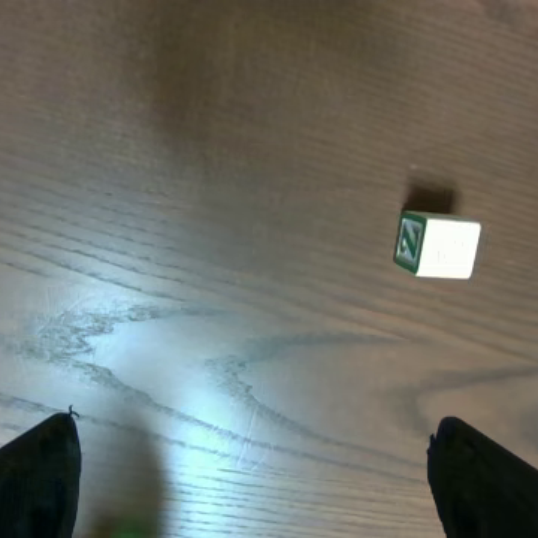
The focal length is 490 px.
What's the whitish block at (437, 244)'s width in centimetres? About 3.9 cm, judging by the image.
